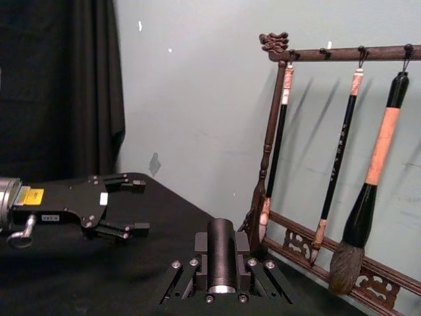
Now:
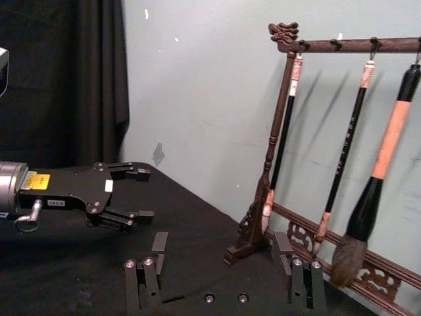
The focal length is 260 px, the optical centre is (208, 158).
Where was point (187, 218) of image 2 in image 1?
[184, 228]
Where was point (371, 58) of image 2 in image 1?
[360, 66]
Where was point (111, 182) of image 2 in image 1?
[106, 194]
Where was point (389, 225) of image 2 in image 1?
[385, 230]
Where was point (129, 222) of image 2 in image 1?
[125, 235]
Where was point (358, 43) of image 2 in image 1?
[347, 52]
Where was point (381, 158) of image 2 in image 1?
[374, 164]
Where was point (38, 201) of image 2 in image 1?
[32, 217]
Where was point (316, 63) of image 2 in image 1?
[307, 72]
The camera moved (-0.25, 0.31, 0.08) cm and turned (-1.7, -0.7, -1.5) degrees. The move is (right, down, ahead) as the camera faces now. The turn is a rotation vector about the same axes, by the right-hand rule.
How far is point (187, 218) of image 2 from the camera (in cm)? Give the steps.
Match in image 1: (184, 228)
Lens distortion: small
Without the rotation = (184, 228) rotated by (1.7, 0.7, 1.5) degrees = (186, 219)
Disparity in x = 186 − 187 = -1 px, too small to triangulate
Estimated depth ≈ 53.1 cm
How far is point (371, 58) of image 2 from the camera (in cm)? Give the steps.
Match in image 1: (360, 66)
Lens distortion: small
Without the rotation = (360, 66) rotated by (1.7, 0.7, 1.5) degrees = (368, 61)
Disparity in x = 368 − 371 = -3 px, too small to triangulate
Estimated depth ≈ 27.2 cm
